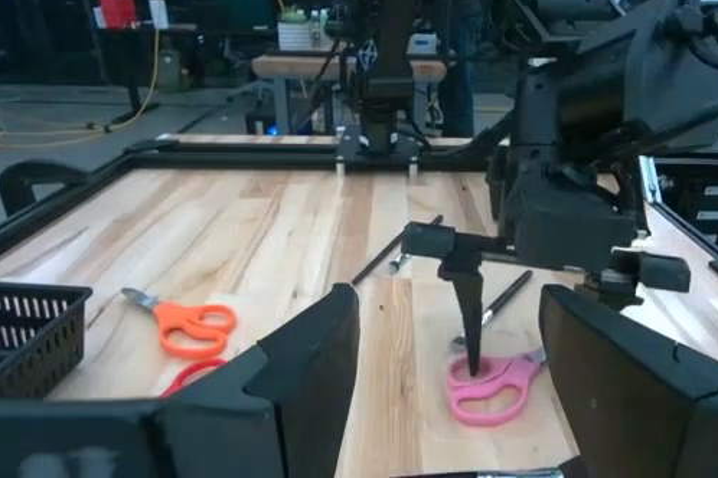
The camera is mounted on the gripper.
If a crop mistakenly cut the pink scissors at (506, 372) out of the photo, which half was kept, left or right?
Left.
To get the pink scissors at (506, 372) farther from the gripper, should someone slide it right or left in the camera image?
Right.
